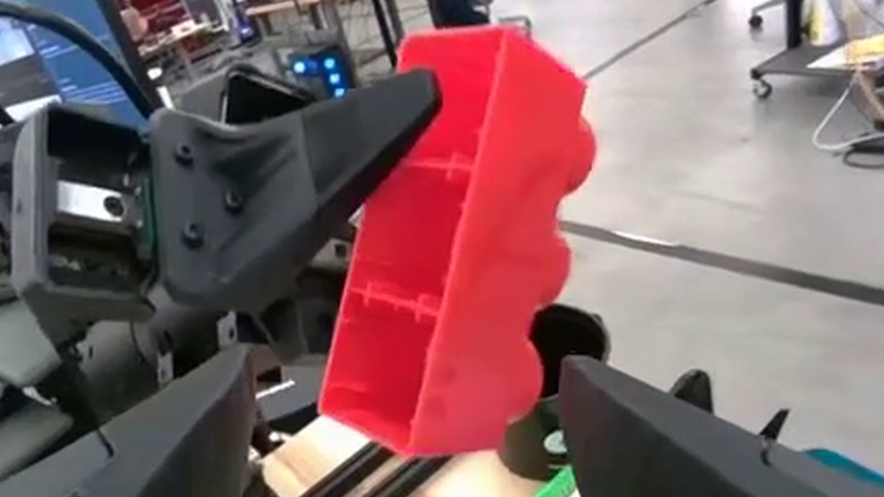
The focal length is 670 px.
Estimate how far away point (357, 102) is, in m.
0.162
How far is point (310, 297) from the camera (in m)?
0.219
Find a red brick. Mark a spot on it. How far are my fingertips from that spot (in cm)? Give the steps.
Where the fingertips would meet: at (410, 378), depth ≈ 10.9 cm
Red brick: at (458, 242), depth ≈ 14.6 cm
Forward = object depth - fingertip depth = 14.6 - 10.9 = 3.7 cm
Right of the fingertips ≈ 1.4 cm
Down from the fingertips ≈ -2.3 cm
Straight-line distance = √(forward² + right² + down²) = √(3.7² + 1.4² + (-2.3)²) = 4.6 cm
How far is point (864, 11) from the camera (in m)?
2.947
